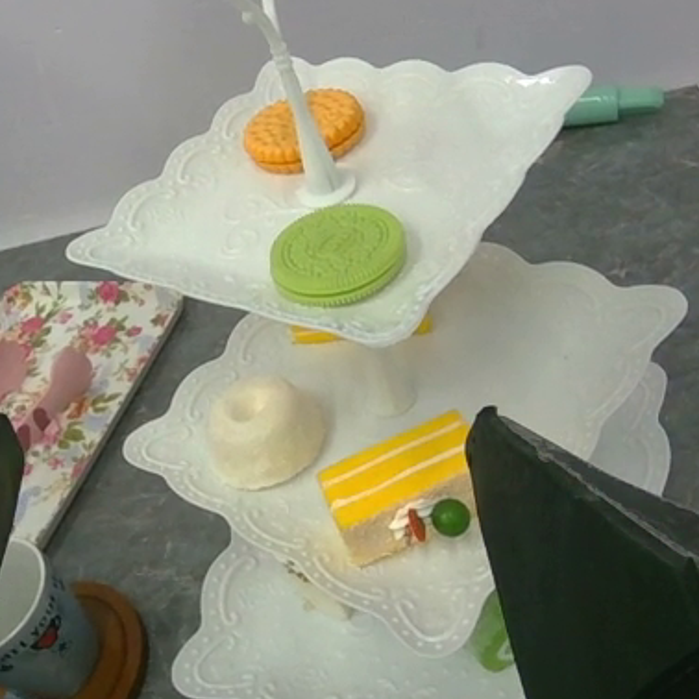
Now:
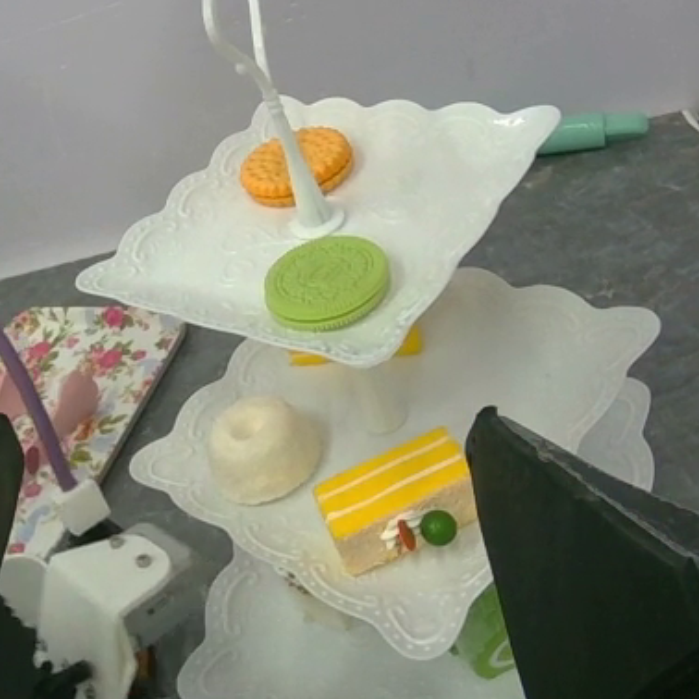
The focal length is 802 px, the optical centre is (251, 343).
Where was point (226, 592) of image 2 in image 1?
[223, 579]
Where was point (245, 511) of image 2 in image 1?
[244, 496]
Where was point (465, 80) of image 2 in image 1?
[474, 48]
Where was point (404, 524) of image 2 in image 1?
[414, 513]
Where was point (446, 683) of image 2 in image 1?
[451, 675]
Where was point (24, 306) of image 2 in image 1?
[17, 279]
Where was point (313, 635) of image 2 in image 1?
[313, 623]
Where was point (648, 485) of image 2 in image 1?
[662, 473]
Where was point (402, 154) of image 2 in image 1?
[418, 118]
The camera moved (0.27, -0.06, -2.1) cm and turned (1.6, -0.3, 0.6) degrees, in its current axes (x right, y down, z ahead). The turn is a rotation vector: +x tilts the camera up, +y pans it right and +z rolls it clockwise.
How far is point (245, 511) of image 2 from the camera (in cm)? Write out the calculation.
Match in image 1: (244, 496)
Lens distortion: small
Corrected for the turn = (244, 496) rotated by (-1.6, 0.3, -0.6) degrees = (250, 519)
Parallax in y = 519 - 511 = 8 px, too small to triangulate
Depth by eye: about 37.6 cm
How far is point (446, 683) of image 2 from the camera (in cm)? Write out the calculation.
Match in image 1: (451, 675)
Lens distortion: small
Corrected for the turn = (451, 675) rotated by (-1.6, 0.3, -0.6) degrees = (462, 700)
Parallax in y = 700 - 683 = 17 px
Pixels from centre = 700 - 343 = 357 px
Depth = (focal length * move down - pixels from centre * move ahead) / parallax = (802 * (-0.06) - 357 * (-2.1)) / 17 = (-48.12 - (-749.7)) / 17 = 701.58 / 17 = 41.3 cm
